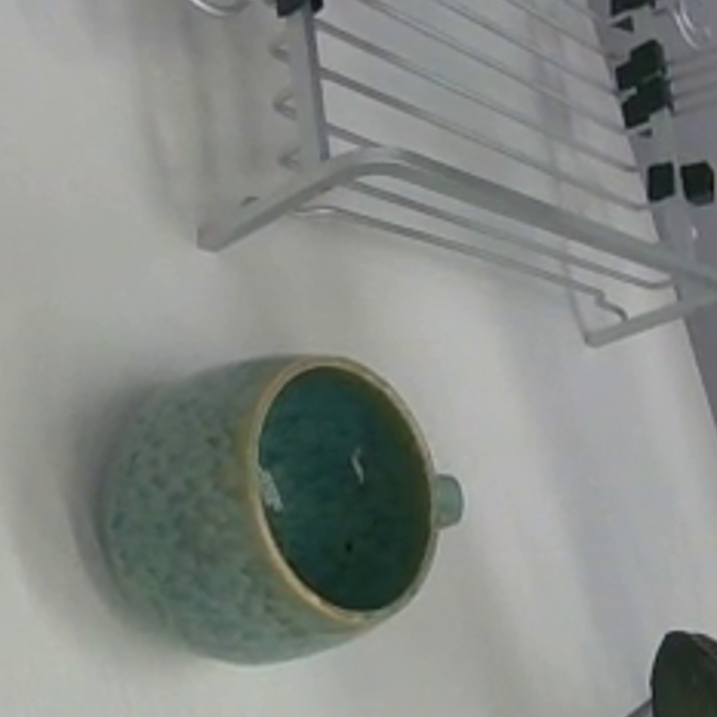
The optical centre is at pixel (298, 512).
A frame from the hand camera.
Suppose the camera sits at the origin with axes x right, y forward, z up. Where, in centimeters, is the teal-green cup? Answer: (1.3, 44.6, 0.6)
